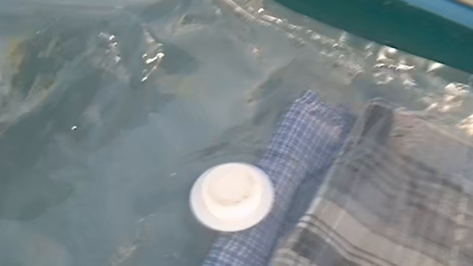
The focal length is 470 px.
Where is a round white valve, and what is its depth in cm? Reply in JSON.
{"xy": [233, 191], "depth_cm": 25.6}
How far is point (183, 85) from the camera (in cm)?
32.9
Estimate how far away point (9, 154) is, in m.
0.278
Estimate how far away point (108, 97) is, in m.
0.309
